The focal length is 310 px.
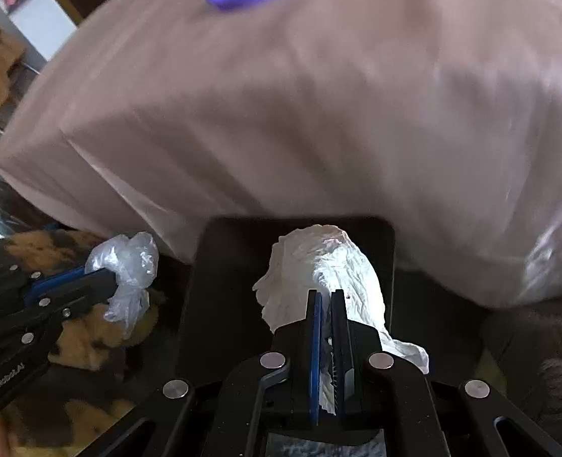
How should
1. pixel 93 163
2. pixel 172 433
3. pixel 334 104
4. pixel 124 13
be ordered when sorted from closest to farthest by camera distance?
1. pixel 172 433
2. pixel 334 104
3. pixel 93 163
4. pixel 124 13

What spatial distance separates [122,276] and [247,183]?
12.0 cm

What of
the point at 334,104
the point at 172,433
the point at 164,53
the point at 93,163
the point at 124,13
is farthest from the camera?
the point at 124,13

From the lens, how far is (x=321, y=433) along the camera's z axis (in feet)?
0.66

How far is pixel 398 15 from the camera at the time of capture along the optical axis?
13.1 centimetres

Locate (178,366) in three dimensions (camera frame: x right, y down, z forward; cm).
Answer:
(-10.2, 13.1, 26.8)

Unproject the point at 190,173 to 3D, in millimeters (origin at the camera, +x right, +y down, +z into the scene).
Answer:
(-75, -44, 248)

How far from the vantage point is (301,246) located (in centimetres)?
15.6

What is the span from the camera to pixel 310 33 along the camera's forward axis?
146 mm

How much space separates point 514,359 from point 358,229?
0.18m

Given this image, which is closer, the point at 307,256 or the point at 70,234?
the point at 307,256

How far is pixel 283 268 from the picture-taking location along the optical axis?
0.16 meters

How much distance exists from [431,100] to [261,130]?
98 mm

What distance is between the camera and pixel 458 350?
0.31 meters

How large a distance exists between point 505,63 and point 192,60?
0.18 meters

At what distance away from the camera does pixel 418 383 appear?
0.208 ft

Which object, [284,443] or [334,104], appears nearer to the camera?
[334,104]

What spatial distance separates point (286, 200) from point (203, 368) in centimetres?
17.0

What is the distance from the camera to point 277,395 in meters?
0.07

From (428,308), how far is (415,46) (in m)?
0.30

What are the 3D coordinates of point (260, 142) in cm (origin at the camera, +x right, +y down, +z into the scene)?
(-1.4, -5.4, 19.0)

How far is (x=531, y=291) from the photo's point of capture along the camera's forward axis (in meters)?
0.23

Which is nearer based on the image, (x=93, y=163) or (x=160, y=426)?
(x=160, y=426)
